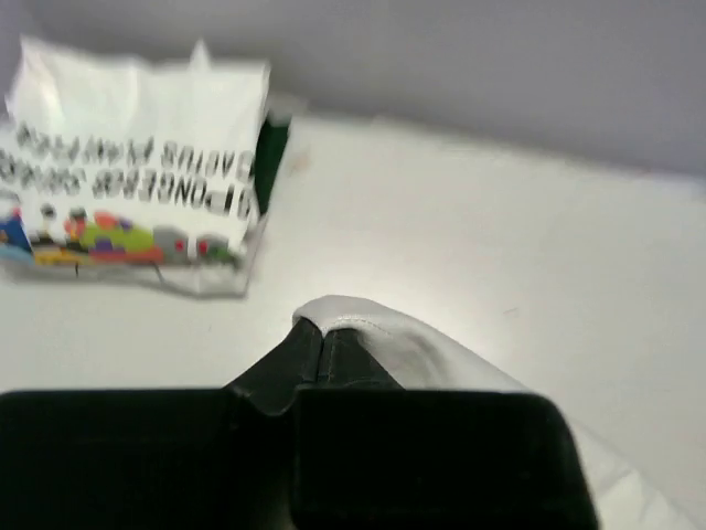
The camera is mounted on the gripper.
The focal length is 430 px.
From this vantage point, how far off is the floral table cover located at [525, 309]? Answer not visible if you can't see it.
not visible
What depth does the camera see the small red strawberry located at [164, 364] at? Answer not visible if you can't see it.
not visible
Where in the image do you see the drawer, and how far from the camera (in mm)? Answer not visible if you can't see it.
not visible
Any idea how far the spot at [24, 351] is from the spot at [223, 243]?
Looks like 225 mm.
Please tell me the depth of the spot at [200, 216] as seen from the camera.
About 361 mm.
cartoon-print t-shirt visible?
Yes.
